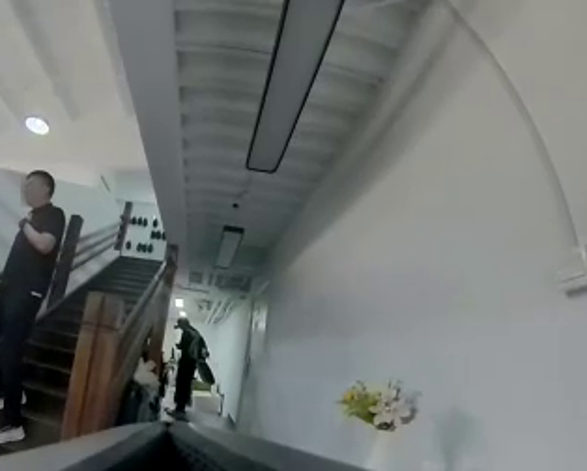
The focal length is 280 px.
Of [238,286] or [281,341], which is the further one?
[238,286]

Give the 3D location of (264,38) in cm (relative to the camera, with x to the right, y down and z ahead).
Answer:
(-7.4, -103.5, 141.8)

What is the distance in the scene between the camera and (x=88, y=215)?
3617mm

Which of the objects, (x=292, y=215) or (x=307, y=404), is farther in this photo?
(x=292, y=215)

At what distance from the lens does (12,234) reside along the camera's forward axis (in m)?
1.778

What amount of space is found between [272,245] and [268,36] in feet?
9.021

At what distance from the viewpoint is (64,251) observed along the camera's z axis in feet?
9.106

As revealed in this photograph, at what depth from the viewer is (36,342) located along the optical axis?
178.8 centimetres

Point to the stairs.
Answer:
(111, 294)

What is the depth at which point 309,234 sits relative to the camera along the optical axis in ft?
8.711

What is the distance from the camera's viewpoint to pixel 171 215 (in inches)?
110.22

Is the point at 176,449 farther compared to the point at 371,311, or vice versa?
the point at 371,311

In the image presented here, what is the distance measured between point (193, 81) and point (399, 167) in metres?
1.232

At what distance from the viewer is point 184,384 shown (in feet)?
12.500

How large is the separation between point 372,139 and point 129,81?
1.406m

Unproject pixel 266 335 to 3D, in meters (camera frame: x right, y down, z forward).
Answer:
(-0.287, 1.236, 3.455)

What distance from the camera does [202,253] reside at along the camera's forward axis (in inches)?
163.22

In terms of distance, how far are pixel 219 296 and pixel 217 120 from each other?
132.23 inches
